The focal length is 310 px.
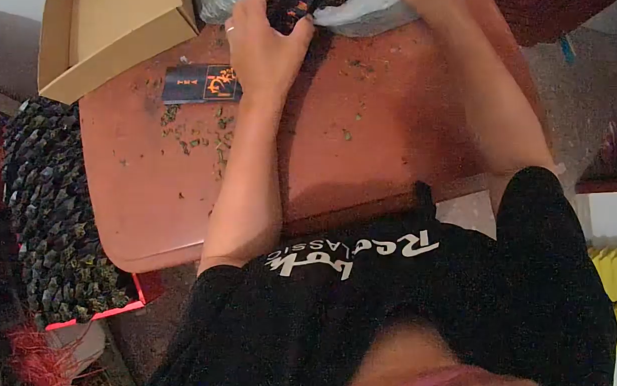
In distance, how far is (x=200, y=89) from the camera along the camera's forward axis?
1.268ft

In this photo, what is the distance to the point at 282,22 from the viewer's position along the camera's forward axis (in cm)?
32.6

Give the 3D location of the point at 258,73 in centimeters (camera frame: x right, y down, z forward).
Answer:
(-5.2, -12.7, 30.8)

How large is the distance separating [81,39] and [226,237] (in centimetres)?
48.1

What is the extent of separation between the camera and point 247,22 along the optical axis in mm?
292

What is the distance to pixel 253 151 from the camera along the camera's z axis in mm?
329

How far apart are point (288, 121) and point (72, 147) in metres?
0.445

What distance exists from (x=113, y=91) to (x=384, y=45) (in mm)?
429

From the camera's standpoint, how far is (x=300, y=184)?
395 millimetres

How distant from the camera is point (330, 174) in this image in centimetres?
39.6

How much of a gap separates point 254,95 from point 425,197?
0.251 meters

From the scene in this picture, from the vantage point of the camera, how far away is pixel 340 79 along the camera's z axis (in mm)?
397

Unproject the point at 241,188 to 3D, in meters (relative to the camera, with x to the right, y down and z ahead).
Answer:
(-0.074, -0.005, 0.336)

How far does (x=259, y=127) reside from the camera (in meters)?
0.323

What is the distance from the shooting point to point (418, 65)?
396mm

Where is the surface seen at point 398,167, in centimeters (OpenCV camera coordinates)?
(11.8, -3.4, 39.3)
